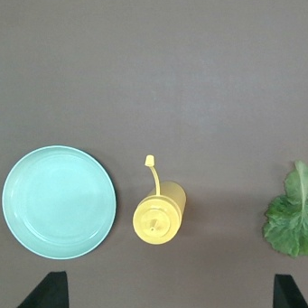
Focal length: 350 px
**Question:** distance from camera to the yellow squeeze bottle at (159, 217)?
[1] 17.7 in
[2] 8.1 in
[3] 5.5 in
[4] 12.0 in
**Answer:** 1

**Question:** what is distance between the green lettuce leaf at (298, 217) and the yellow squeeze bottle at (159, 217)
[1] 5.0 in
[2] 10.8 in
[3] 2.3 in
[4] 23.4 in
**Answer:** 2

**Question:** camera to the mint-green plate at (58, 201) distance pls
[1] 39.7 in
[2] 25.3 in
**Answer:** 2

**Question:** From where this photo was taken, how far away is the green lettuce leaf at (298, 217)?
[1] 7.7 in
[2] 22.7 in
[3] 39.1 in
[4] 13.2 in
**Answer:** 2

